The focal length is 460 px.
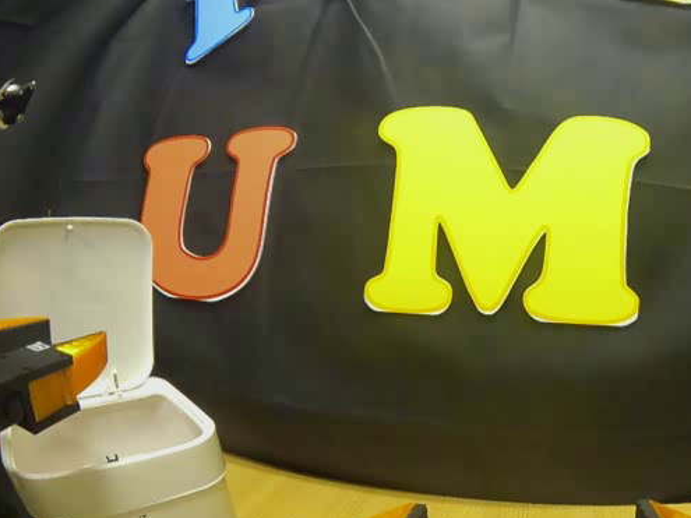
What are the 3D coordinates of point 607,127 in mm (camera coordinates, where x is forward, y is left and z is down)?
(517, -342, -223)

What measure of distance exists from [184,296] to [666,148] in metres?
0.822

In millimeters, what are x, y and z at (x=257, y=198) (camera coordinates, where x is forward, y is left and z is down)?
(731, 153, -112)

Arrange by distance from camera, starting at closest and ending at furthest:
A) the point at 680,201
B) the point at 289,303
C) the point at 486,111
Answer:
the point at 680,201
the point at 486,111
the point at 289,303

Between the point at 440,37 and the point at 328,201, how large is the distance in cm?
35.0

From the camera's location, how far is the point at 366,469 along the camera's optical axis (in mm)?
665

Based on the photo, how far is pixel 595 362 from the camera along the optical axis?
50.9 centimetres

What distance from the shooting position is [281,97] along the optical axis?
0.741 m

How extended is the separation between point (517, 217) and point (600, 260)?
0.436 ft

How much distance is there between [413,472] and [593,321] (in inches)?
15.67

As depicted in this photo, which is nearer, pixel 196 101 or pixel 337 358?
pixel 337 358

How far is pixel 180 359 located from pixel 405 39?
723 mm

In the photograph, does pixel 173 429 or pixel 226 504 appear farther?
pixel 173 429

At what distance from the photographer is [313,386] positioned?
0.677 m

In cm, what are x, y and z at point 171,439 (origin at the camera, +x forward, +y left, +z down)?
(49.6, 24.6, 23.2)

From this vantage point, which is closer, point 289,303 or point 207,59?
point 289,303

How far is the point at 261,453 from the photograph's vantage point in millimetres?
736

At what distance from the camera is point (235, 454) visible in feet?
2.532

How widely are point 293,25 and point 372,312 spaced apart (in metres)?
0.629

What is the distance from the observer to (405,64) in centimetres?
65.7

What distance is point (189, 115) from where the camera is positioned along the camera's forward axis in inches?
32.54

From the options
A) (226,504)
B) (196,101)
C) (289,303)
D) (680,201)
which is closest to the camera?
(226,504)

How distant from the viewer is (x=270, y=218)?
2.352 ft
